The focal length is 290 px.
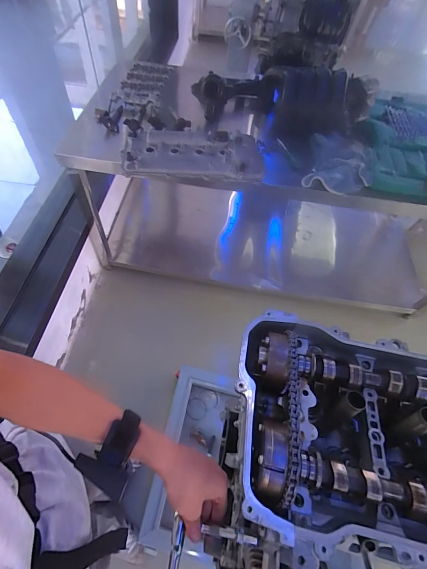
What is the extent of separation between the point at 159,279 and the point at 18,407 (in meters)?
1.368

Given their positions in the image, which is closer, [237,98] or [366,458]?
[366,458]

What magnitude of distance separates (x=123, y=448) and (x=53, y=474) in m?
0.145

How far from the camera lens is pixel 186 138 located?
1.025m

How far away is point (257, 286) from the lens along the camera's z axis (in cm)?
156.9

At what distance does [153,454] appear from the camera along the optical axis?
34.4 cm

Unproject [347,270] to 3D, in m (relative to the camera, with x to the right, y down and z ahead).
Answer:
(0.761, -0.086, 1.769)

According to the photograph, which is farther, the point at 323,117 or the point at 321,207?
the point at 321,207

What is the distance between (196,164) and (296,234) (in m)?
0.963

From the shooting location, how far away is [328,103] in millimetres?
975

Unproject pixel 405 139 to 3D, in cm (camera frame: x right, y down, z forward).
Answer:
(67.8, -52.3, 110.9)

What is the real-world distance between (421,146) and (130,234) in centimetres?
131.7

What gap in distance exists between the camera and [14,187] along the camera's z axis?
1.831 metres

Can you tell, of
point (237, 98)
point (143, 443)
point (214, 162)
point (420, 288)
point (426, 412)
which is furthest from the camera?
point (420, 288)

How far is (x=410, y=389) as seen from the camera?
43.6cm

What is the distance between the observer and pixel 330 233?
65.94 inches

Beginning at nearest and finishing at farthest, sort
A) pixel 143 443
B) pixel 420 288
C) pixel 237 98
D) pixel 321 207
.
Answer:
pixel 143 443
pixel 237 98
pixel 420 288
pixel 321 207

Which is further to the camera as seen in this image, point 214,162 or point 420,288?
point 420,288

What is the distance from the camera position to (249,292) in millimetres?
1608

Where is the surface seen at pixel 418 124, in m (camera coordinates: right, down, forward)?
(0.760, -0.604, 1.168)

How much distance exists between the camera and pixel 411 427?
15.85 inches

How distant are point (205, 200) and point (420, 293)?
48.67 inches

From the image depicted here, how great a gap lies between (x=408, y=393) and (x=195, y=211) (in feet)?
5.211
